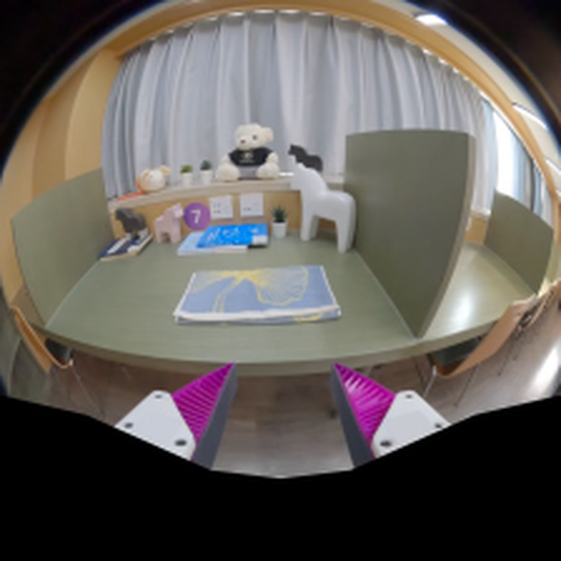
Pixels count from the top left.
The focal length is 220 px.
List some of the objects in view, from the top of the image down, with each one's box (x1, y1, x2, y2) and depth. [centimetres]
white teddy bear: [215, 123, 280, 180], 76.5 cm
black horse figurine: [288, 145, 323, 173], 76.5 cm
small potted plant: [200, 160, 213, 185], 78.4 cm
white horse figurine: [291, 163, 356, 253], 66.3 cm
small potted plant: [180, 165, 193, 188], 81.5 cm
white wall socket: [240, 193, 263, 218], 78.8 cm
white wall socket: [210, 195, 233, 220], 78.6 cm
purple round number sign: [183, 203, 210, 230], 80.3 cm
pink animal figurine: [153, 203, 183, 243], 73.7 cm
small potted plant: [270, 205, 288, 238], 77.9 cm
black horse figurine: [115, 208, 145, 238], 71.2 cm
blue book: [198, 223, 268, 248], 75.5 cm
blue book: [100, 235, 153, 260], 71.6 cm
blue yellow placemat: [173, 265, 341, 323], 48.5 cm

